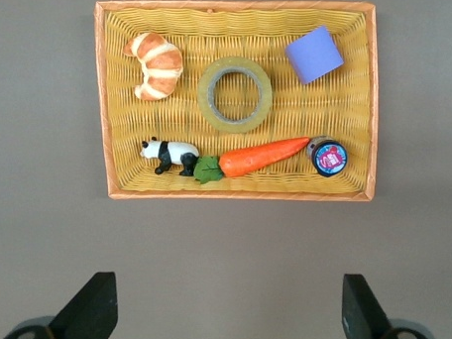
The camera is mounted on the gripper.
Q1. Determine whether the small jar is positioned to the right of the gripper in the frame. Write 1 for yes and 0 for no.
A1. 1

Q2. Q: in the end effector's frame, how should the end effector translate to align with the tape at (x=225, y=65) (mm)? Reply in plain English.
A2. 32 mm left and 152 mm up in the tool frame.

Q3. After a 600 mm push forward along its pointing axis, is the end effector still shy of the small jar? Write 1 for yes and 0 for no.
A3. 0

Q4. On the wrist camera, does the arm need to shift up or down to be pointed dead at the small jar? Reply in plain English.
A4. Go up.

